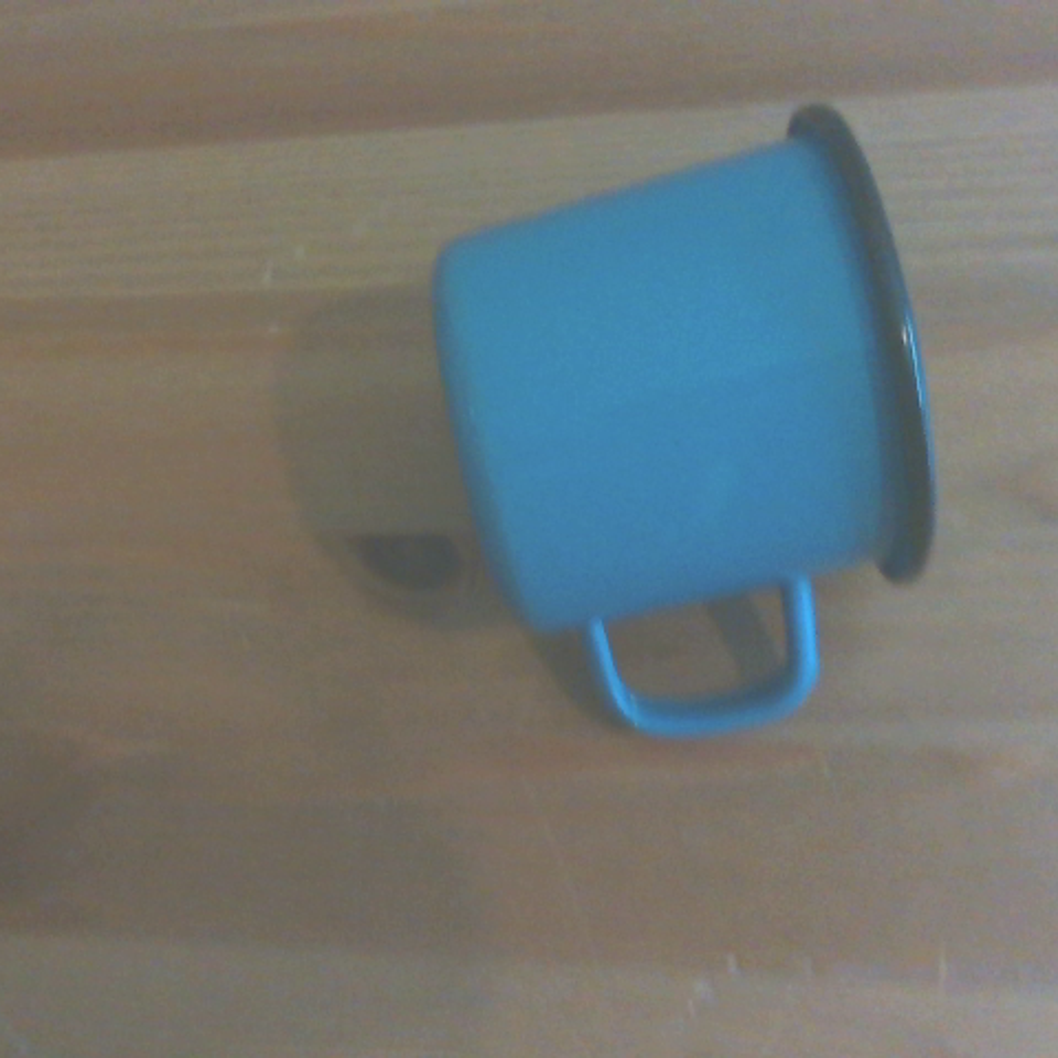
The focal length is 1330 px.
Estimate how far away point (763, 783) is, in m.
0.29
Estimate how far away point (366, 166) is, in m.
0.35
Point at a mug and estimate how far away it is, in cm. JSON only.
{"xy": [679, 395], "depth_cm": 23.4}
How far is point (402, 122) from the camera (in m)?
0.35
